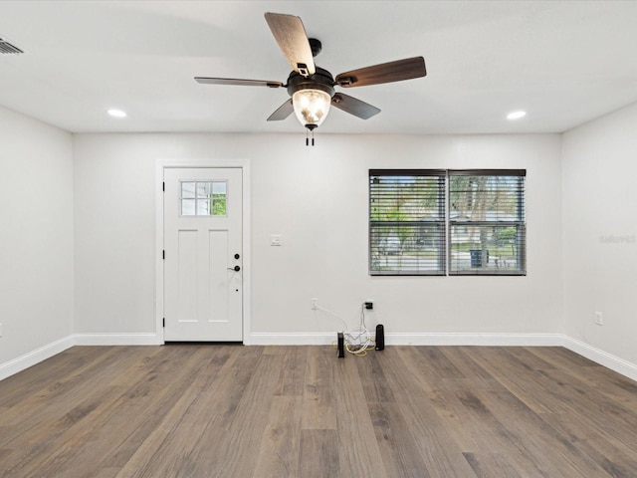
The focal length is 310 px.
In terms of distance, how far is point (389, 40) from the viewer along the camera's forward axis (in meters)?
1.84

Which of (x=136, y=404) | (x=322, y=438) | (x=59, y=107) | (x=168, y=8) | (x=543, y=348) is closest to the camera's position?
(x=168, y=8)

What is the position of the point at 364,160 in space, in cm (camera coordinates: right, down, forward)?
(54, -91, 356)

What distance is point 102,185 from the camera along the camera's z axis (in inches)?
139

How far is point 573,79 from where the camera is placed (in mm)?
2291

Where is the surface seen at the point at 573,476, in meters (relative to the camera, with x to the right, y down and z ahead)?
(1.35, 1.26, 1.62)

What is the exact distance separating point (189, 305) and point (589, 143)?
15.3ft

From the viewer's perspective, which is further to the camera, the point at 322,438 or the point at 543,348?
the point at 543,348

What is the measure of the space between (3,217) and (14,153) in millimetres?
613

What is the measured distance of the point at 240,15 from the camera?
163 cm

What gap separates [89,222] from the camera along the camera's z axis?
139 inches

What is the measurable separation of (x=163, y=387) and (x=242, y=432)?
995 millimetres

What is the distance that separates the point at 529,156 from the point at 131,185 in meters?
4.60

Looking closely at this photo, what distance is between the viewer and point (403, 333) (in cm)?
356

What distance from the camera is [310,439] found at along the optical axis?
1916mm

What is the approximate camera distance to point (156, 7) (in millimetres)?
1565

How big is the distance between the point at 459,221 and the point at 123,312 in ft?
13.3

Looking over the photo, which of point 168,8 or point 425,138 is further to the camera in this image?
point 425,138

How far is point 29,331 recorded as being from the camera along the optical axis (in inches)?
119

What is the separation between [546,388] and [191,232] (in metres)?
3.76

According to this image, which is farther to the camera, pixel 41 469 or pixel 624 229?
pixel 624 229

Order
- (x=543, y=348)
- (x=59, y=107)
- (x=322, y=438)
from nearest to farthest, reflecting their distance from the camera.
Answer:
(x=322, y=438) < (x=59, y=107) < (x=543, y=348)

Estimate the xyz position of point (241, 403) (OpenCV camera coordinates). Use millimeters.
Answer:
(-586, 1251, 2326)
